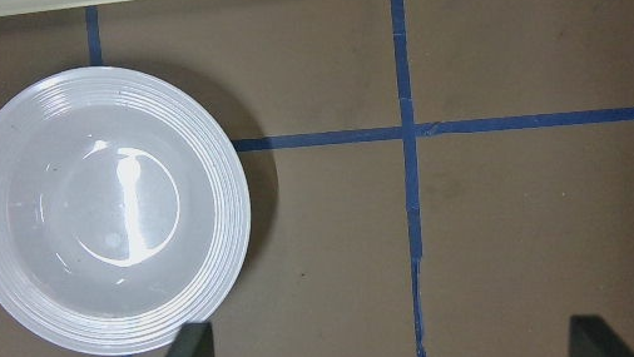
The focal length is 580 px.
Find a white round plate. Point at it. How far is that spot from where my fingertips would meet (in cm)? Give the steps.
Where the fingertips would meet: pixel (387, 331), depth ≈ 16.0 cm
White round plate: pixel (107, 202), depth ≈ 47.6 cm
Ahead = object depth - fingertip depth = 47.6 - 16.0 = 31.6 cm
Right of the fingertips ≈ -20.6 cm
Down from the fingertips ≈ 0.8 cm
Straight-line distance = √(ahead² + right² + down²) = √(31.6² + (-20.6)² + 0.8²) = 37.7 cm
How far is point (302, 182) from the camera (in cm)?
47.4
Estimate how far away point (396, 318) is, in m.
0.480
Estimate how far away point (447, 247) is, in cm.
47.3
